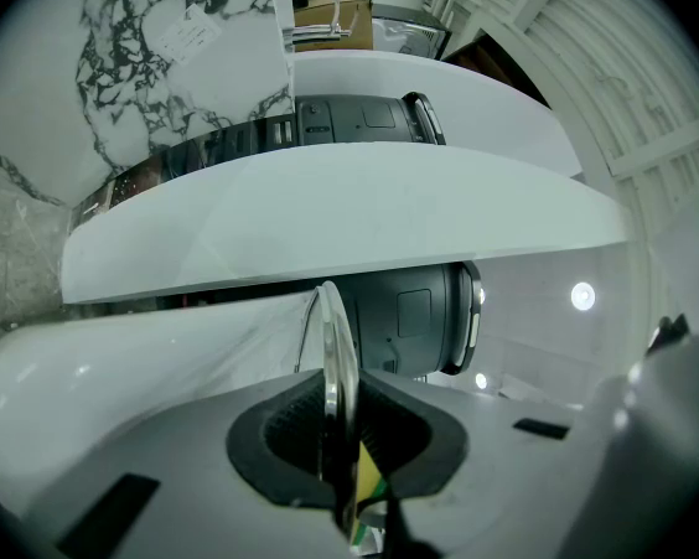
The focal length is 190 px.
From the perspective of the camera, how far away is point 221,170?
25.6cm

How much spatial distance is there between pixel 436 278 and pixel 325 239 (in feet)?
1.568

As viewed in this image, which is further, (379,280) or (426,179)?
(379,280)

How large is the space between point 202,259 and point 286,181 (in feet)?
0.604

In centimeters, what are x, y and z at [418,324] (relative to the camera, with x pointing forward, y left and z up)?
(61.3, -23.4, -15.2)

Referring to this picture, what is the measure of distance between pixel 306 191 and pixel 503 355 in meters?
1.967

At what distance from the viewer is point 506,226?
30.0 centimetres

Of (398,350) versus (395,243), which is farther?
(398,350)

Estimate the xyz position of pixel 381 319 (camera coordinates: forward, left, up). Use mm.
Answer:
(590, -101, -127)

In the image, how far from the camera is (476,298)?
1.843 ft

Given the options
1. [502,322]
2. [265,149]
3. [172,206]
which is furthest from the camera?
[502,322]

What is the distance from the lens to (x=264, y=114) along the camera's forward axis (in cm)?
25.8

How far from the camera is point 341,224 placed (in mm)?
270

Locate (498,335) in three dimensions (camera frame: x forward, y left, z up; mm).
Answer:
(1313, -1247, -469)

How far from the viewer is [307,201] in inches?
10.51

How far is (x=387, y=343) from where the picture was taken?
23.95 inches

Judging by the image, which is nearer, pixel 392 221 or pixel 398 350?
pixel 392 221

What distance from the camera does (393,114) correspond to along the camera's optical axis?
0.599 metres

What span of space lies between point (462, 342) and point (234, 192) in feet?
2.612

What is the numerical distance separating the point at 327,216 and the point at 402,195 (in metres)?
0.125

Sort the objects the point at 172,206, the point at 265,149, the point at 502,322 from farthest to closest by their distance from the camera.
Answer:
the point at 502,322, the point at 265,149, the point at 172,206

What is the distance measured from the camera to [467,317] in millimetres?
592

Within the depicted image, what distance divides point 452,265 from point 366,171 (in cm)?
49.3
